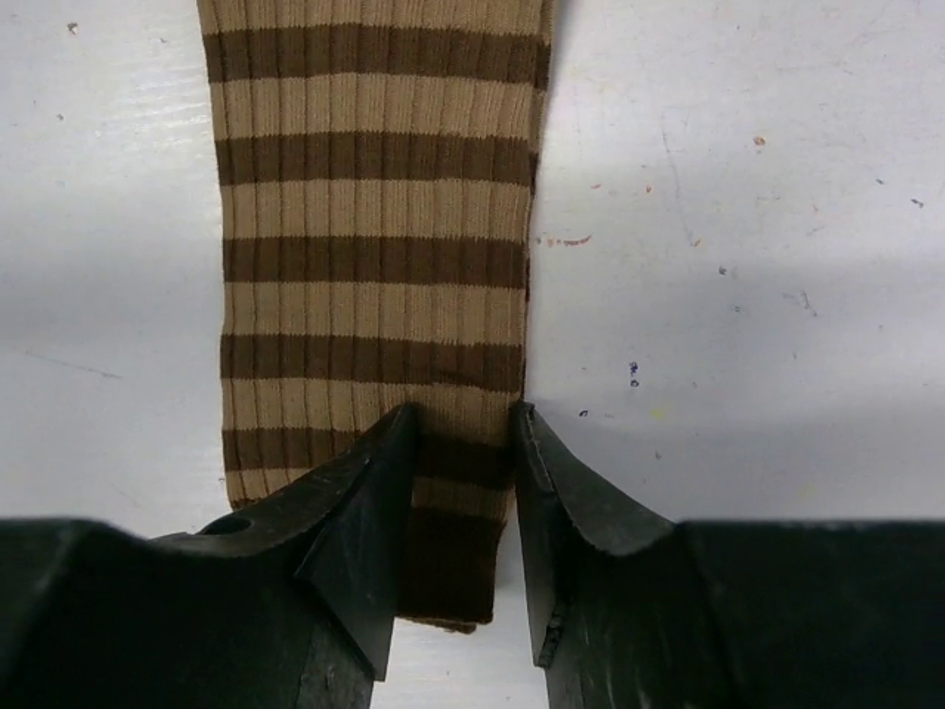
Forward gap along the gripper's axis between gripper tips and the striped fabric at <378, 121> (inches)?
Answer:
Roughly 2.0 inches
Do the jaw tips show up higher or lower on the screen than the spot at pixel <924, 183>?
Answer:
Lower
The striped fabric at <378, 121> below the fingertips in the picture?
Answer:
No
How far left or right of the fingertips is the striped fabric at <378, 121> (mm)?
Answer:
Left 21 millimetres
